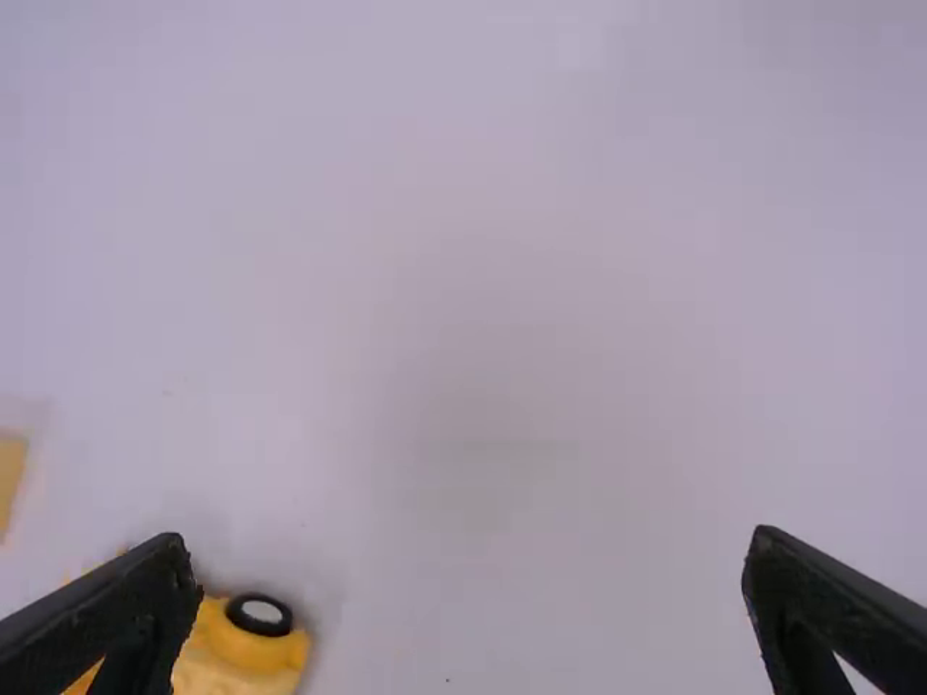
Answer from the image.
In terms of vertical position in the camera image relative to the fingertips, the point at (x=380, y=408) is further up.
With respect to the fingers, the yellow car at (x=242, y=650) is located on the left.
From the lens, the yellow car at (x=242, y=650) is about 20.7 centimeters away.
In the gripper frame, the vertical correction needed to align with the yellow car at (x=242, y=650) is 11.6 centimeters down.
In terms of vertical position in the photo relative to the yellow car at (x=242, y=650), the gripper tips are further up.
